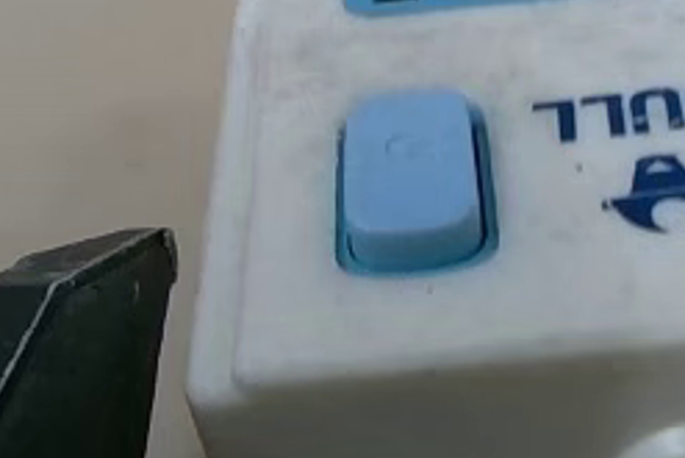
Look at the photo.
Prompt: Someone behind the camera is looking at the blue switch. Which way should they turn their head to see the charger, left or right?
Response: right

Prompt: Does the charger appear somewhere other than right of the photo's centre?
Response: no

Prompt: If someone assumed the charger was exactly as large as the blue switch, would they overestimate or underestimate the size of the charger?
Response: underestimate

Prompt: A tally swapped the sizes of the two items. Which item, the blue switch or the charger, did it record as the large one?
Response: the blue switch

